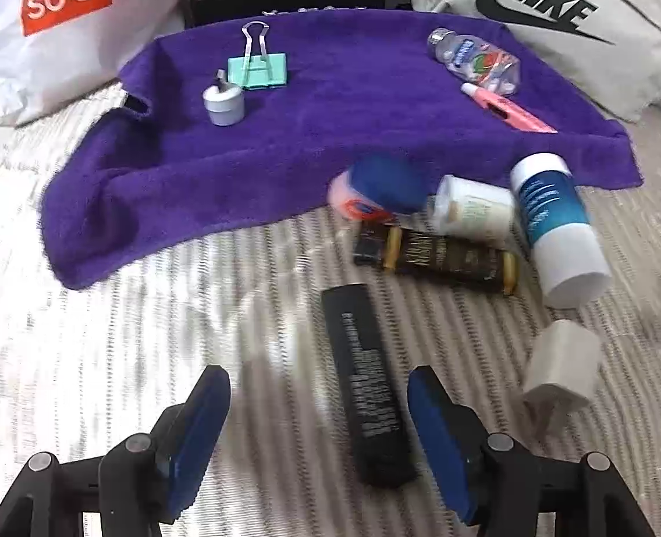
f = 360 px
<question>What's the distance from my viewpoint to the white charger plug at 561,363 in centimetres? A rough figure will do.</question>
<answer>11 cm</answer>
<question>Check whether the distance from the camera to the purple towel at 325,121 is below 8.8 cm.</question>
<answer>No</answer>
<question>Depth reading at the dark brown bottle at 441,258 in centimetres? A rough figure will do.</question>
<answer>15 cm</answer>
<question>What distance is the small grey cap at 223,105 from the camera at in centimetres? A rough figure will do.</question>
<answer>19 cm</answer>
<question>Is the pink highlighter at 508,108 set back farther from the camera than the small white jar at 473,212?</question>
<answer>Yes</answer>
<question>Checking: how far is the black tube at 369,383 from my camera right now in centimetres? A rough figure will do.</question>
<answer>12 cm</answer>
